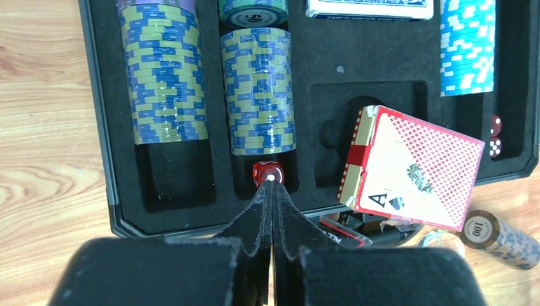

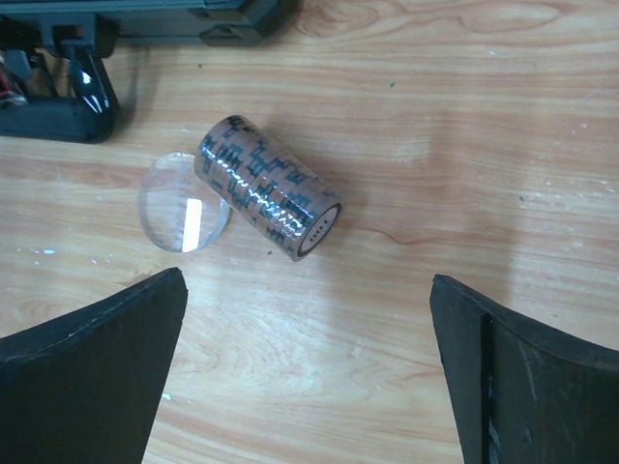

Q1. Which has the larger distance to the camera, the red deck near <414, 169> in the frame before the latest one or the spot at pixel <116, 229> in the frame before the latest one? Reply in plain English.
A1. The farther one is the red deck near <414, 169> in the frame before the latest one.

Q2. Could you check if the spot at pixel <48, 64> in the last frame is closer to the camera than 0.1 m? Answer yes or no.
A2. no

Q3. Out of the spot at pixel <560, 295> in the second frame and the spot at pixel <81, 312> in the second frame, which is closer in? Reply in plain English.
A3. It looks like the spot at pixel <81, 312> in the second frame is nearer.

